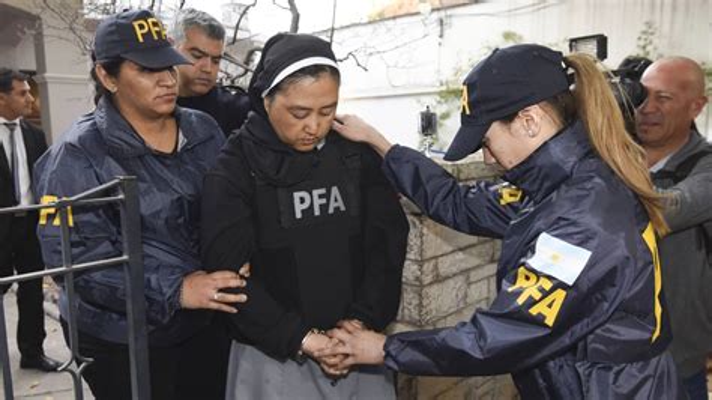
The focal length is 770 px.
Side to side, the width of the black long-sleeve top is about 0.51 m.
Judging from the image, the black baseball cap seen at (505, 90) is about 0.29 m long.
In this image, the depth of the navy blue police jacket seen at (158, 218) is roughly 1.74 m.
